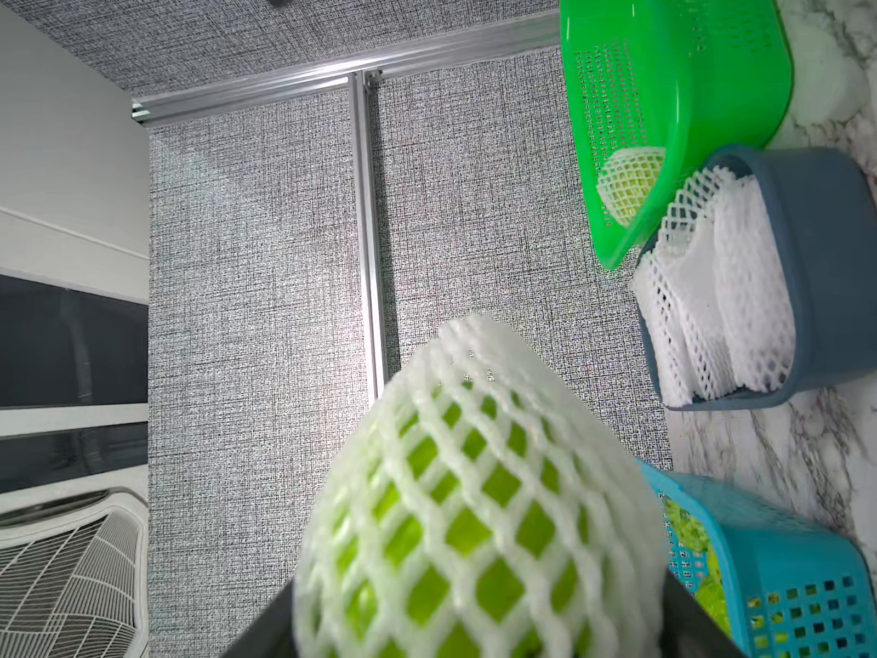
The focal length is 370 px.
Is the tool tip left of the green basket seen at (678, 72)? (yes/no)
Yes.
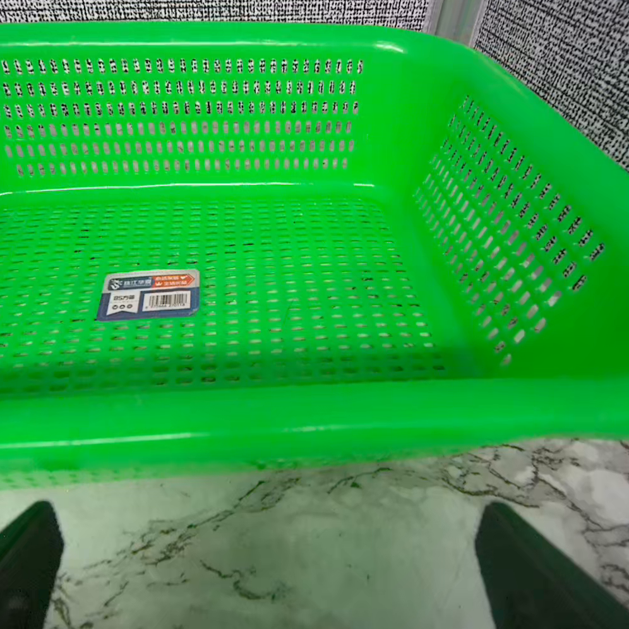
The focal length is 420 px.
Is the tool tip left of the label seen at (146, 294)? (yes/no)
No.
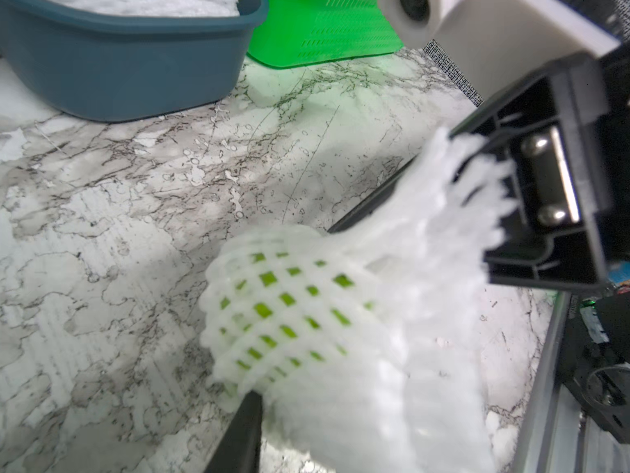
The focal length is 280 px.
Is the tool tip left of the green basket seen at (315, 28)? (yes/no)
Yes.
